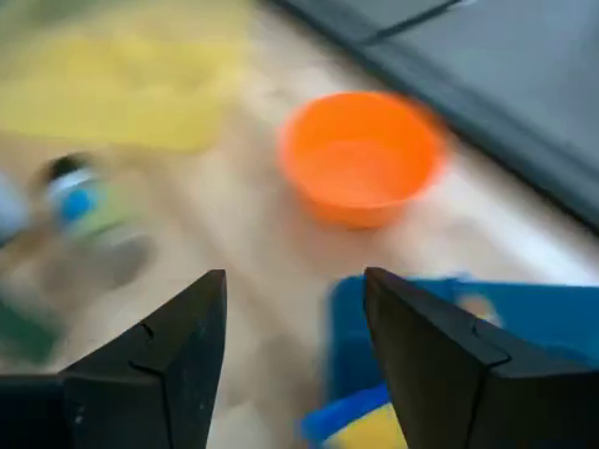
What's the z-distance of the point at (402, 393) from the camera? 8.6 cm
For this image, is the point at (212, 160) less than 20 cm away from the camera? Return a boolean. False
Depth ordering question: the point at (306, 276) in front of the point at (338, 173) relative to the camera? Return a boolean. True
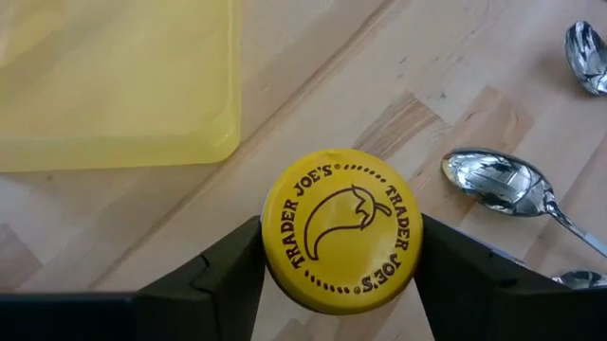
What's the z-distance of the point at (30, 200) from the camera? 19.4 cm
For this image, is the point at (395, 309) less than 8 cm away from the camera? Return a boolean. False
Depth ordering question: the point at (323, 318) in front of the point at (393, 135) relative to the camera? Return a boolean. True
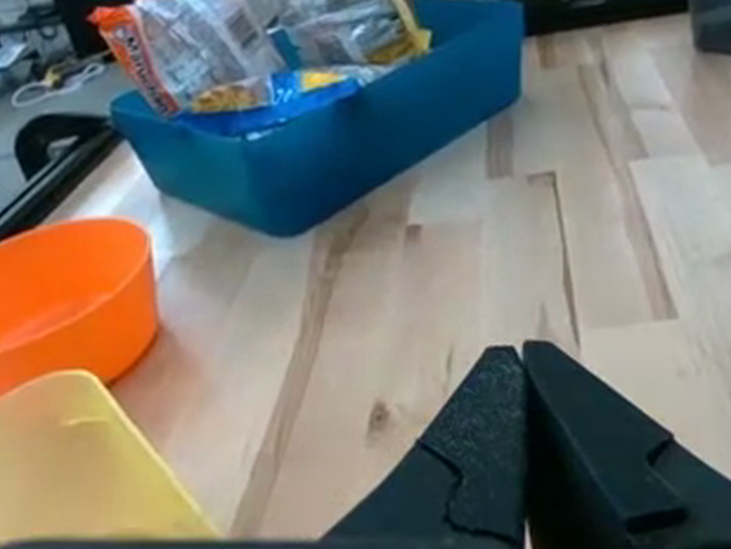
What's the z-distance of the point at (83, 519) from the camera? 29.0 cm
For this image, is the point at (204, 216) less than 38 cm away from the camera? Return a boolean. False
Depth ordering question: the point at (128, 13) in front of the point at (195, 509) relative to the camera? Return a boolean. False
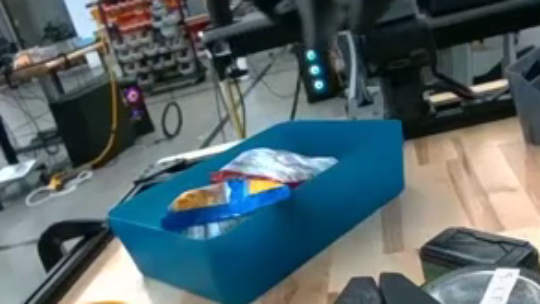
What's the z-distance of the point at (69, 107) from the camera? 436.2 cm
For this image, is the point at (11, 124) less than 280 cm away from the camera? Return a boolean. False
Depth ordering question: the point at (115, 63) in front of the point at (26, 280) relative to the camera? Return a boolean. False
